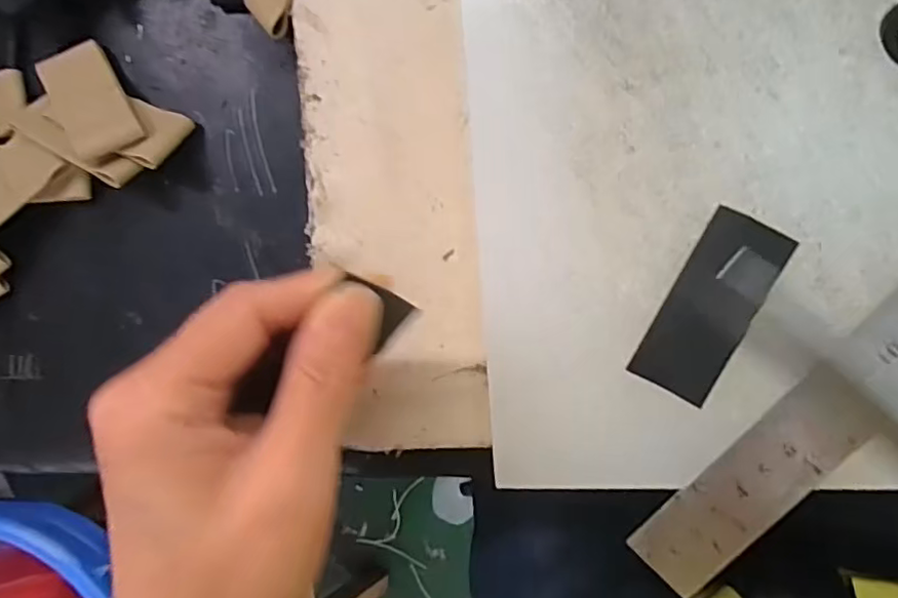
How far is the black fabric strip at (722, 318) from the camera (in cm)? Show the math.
Edge pixels: (760, 221), (664, 389)
Real span ~ 6.1 cm
Apparent span = sqrt((760 - 664)**2 + (389 - 221)**2) = 193 px
Focal length ~ 620 px
Distance = focal length * real span / apparent span = 620 * 6.1 / 193 = 19.6 cm
